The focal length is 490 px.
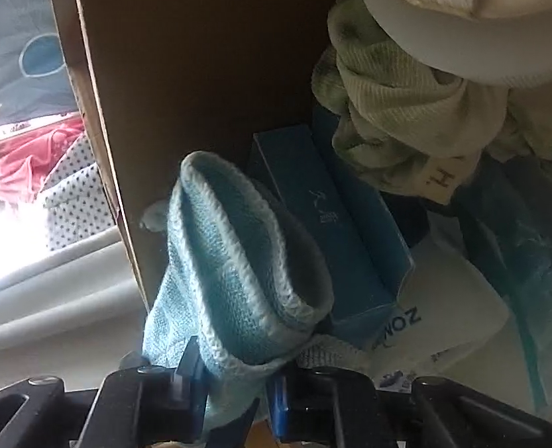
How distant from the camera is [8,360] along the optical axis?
111.2 cm

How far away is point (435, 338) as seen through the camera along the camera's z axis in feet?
0.435

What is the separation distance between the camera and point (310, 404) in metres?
0.090

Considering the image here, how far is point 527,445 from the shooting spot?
6.3 cm

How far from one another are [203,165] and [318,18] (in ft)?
0.173

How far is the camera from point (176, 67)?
0.117m

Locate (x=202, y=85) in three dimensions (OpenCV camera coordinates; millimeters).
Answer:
(-19, -36, 125)

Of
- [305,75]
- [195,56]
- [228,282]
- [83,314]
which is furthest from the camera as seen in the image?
[83,314]

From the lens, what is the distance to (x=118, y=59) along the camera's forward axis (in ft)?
0.352

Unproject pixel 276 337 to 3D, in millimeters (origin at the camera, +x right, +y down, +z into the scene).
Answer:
(0, 21, 89)

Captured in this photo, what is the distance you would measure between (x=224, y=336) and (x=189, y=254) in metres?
0.018

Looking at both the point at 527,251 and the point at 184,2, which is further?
the point at 527,251

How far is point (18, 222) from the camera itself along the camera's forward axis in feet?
6.736

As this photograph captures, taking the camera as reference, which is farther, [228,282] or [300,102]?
[300,102]

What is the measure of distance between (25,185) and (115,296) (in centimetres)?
113.4

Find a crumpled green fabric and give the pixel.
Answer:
(428, 110)

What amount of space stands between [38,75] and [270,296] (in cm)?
196.7

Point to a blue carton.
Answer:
(329,216)

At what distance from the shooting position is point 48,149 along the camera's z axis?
1.964 meters
